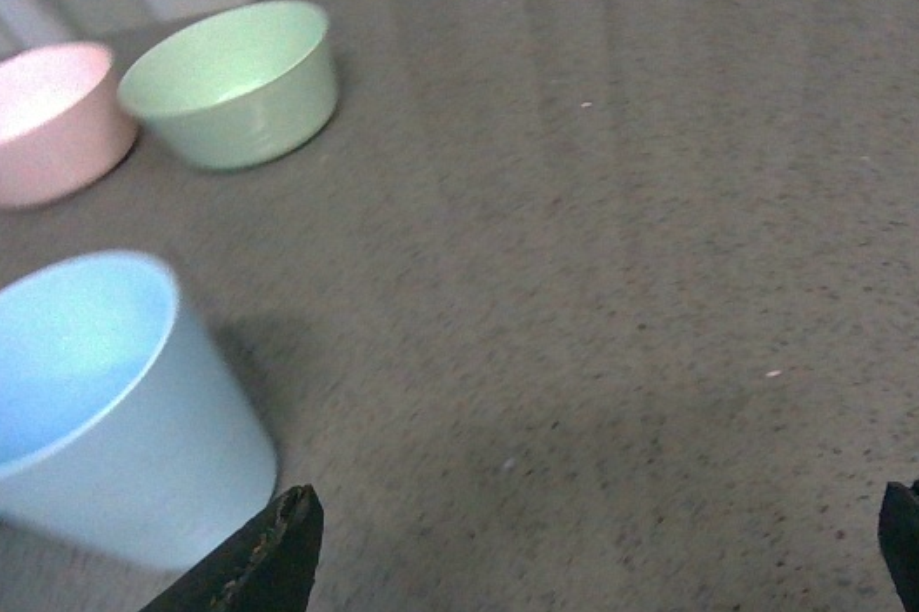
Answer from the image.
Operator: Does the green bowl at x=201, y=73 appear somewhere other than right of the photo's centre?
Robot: yes
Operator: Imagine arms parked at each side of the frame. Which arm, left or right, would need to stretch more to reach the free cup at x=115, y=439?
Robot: right
